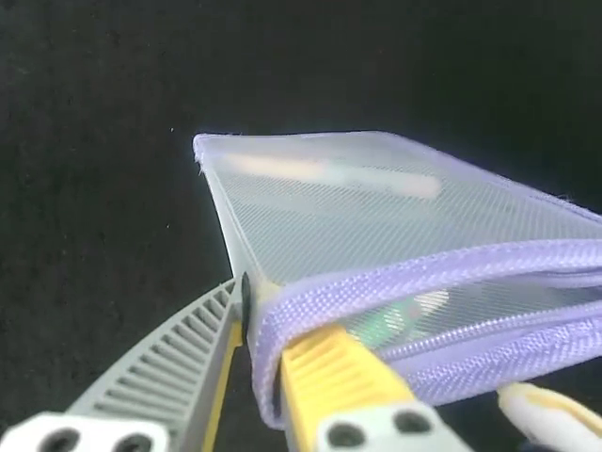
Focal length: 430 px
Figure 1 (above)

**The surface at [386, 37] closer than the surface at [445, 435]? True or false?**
false

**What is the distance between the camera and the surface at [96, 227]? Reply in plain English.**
That's 28.7 cm.

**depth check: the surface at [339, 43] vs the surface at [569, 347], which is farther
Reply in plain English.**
The surface at [339, 43], by depth.

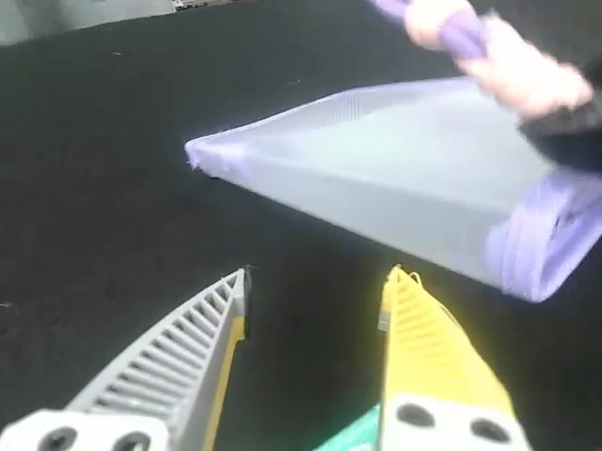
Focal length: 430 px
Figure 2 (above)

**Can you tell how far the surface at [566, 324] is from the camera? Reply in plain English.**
It's about 26.1 cm away.

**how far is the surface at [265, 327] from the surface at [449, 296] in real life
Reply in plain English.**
Roughly 11.3 cm.

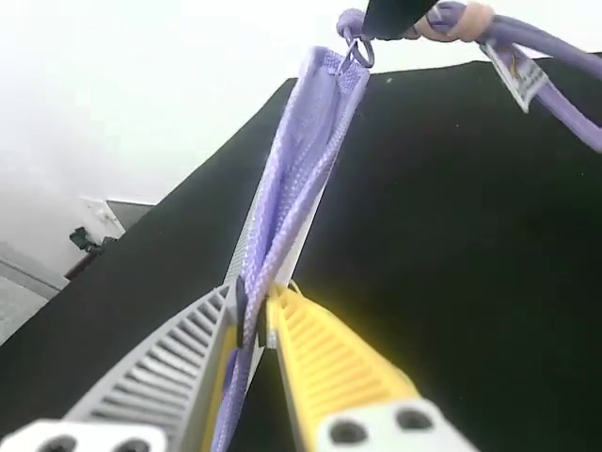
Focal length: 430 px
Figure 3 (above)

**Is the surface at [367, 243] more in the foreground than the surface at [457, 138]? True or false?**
true

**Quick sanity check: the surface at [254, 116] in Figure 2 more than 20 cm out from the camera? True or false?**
true

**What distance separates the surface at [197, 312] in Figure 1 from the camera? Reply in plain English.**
The camera is 11.3 cm from the surface at [197, 312] in Figure 1.

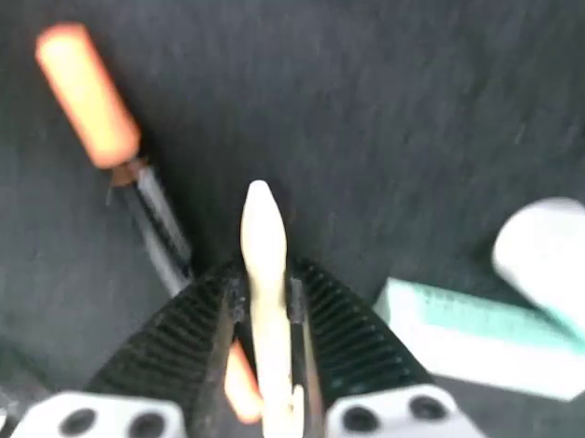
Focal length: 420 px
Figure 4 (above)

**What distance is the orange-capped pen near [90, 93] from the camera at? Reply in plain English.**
Roughly 8.7 cm from the viewpoint.

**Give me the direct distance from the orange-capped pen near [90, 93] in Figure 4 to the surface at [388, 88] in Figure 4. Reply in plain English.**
Looks like 6.2 cm.

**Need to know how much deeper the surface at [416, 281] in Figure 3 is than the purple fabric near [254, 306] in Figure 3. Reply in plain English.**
Around 20.7 cm deeper.

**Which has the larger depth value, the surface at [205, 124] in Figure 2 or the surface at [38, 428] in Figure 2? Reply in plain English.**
The surface at [205, 124] in Figure 2.

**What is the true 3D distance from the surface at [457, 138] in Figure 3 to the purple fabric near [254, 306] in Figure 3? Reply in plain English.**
I get 41.0 cm.

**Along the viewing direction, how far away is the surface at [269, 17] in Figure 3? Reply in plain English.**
Maybe 63.0 cm.

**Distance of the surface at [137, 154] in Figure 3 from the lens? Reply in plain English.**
It's about 93.9 cm away.

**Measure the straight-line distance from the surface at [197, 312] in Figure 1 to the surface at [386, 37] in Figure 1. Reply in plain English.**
approx 26.2 cm

